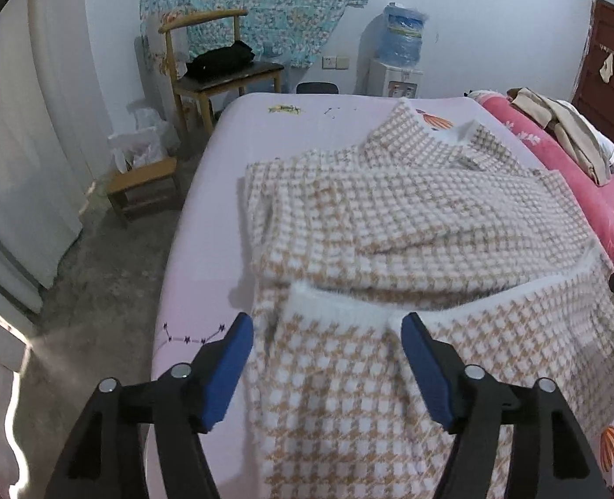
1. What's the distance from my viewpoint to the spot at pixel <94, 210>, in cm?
99.7 cm
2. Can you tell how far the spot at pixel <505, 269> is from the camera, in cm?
18.1 cm
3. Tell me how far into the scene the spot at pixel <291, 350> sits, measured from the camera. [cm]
16.6 cm
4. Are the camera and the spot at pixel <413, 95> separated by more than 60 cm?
yes
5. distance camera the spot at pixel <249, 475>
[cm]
12.5 cm
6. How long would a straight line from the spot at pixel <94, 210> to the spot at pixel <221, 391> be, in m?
1.391 m
